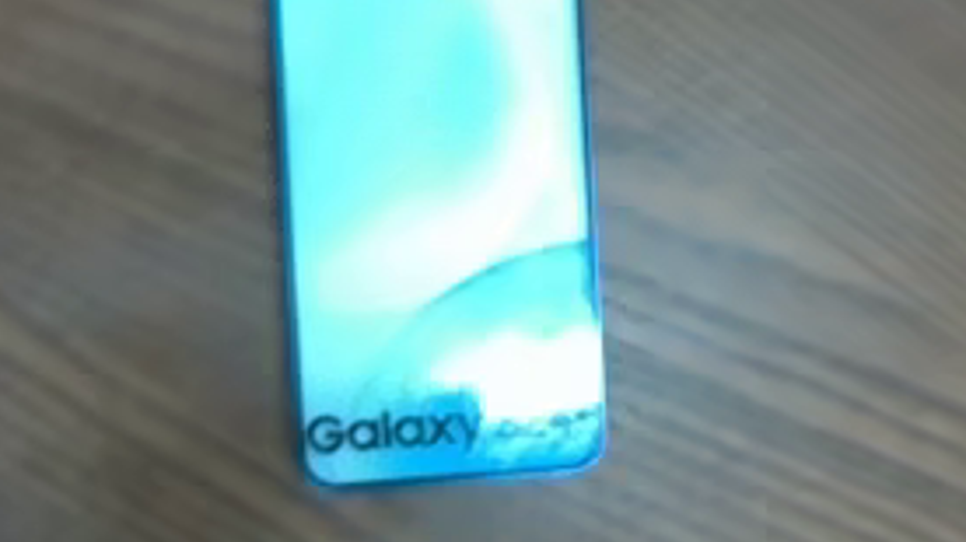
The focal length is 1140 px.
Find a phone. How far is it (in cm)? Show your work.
Location: (446, 316)
Edge pixels: (284, 160), (588, 143)
Apparent span = sqrt((588 - 284)^2 + (160 - 143)^2) = 304 px
True span ≈ 7.4 cm
Distance from the camera = focal length * true span / apparent span = 1140 * 7.4 / 304 = 27.8 cm
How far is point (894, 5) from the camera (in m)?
0.31
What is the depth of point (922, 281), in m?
0.31
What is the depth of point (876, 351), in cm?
31.1
